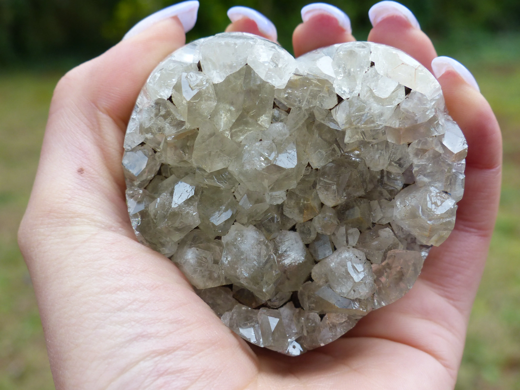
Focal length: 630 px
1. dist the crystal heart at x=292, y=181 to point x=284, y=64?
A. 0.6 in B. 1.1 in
B
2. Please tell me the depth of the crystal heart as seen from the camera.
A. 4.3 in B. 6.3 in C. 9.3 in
B
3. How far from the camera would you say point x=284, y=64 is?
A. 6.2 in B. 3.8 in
A
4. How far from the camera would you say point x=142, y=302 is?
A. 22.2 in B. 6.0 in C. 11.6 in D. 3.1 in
B
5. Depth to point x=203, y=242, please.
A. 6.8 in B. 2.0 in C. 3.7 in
A
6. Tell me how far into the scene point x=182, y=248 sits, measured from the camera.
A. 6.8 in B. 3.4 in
A
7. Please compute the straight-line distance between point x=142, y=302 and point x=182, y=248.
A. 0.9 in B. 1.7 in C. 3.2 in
A
